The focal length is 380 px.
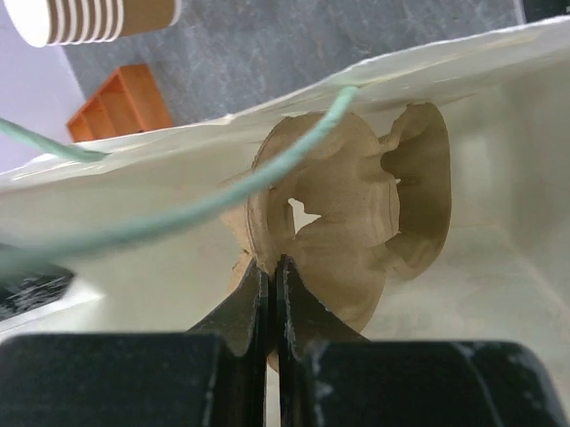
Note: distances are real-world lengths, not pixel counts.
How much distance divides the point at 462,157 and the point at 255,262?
9.20 inches

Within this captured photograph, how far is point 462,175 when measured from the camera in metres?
0.301

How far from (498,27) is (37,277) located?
0.331 metres

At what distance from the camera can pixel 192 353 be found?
0.033 metres

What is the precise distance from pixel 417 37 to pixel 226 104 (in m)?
0.253

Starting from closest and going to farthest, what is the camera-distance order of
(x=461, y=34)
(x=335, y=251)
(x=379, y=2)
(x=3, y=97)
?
(x=335, y=251), (x=461, y=34), (x=379, y=2), (x=3, y=97)

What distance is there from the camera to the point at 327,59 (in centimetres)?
37.8

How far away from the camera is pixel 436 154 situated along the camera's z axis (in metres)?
0.221

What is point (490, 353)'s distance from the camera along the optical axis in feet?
0.110

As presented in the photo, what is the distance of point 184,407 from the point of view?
1.21 inches

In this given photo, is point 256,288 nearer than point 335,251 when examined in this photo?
Yes

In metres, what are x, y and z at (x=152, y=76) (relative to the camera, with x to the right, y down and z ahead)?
(-0.198, -0.204, 0.566)

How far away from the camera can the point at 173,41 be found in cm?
50.8

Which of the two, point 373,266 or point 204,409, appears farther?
point 373,266

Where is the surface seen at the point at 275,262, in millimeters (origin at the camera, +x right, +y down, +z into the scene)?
(-3, 17, 132)

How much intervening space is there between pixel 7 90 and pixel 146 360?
0.815 m

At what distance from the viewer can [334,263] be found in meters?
0.175

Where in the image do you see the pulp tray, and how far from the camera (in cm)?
(353, 204), 17.7 cm
